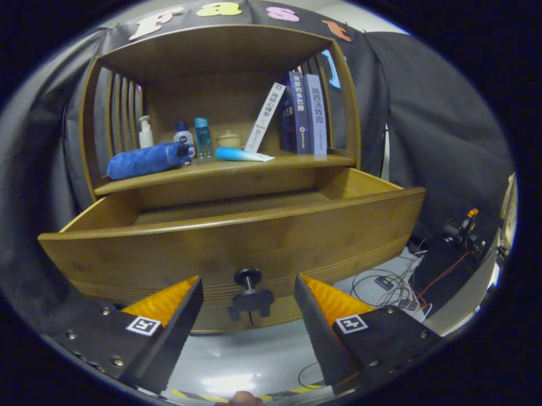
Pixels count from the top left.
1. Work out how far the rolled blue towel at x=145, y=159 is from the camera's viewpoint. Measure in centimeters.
29 cm
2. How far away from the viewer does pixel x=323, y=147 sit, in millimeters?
418 mm
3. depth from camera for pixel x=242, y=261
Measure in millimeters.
162 mm
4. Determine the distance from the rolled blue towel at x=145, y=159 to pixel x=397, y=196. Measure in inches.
16 in
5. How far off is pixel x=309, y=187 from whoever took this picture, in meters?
0.50 m
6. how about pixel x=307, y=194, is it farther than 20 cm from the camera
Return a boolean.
true
